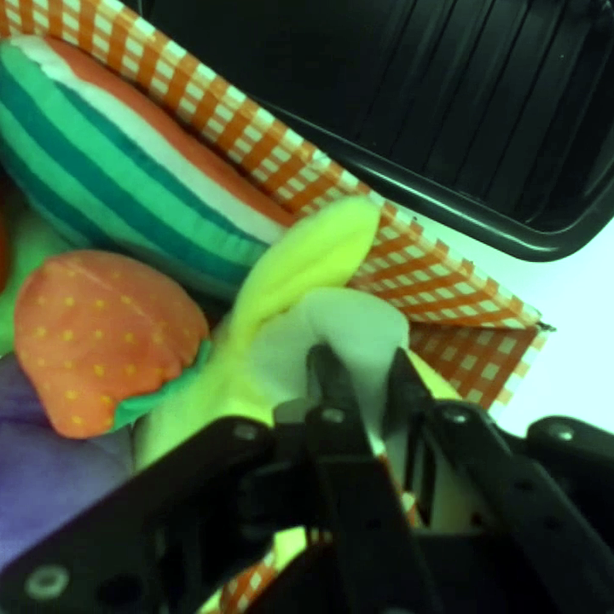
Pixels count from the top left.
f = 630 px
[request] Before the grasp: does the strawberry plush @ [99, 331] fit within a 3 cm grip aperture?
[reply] No
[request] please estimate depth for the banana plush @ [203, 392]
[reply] ~18.2 cm
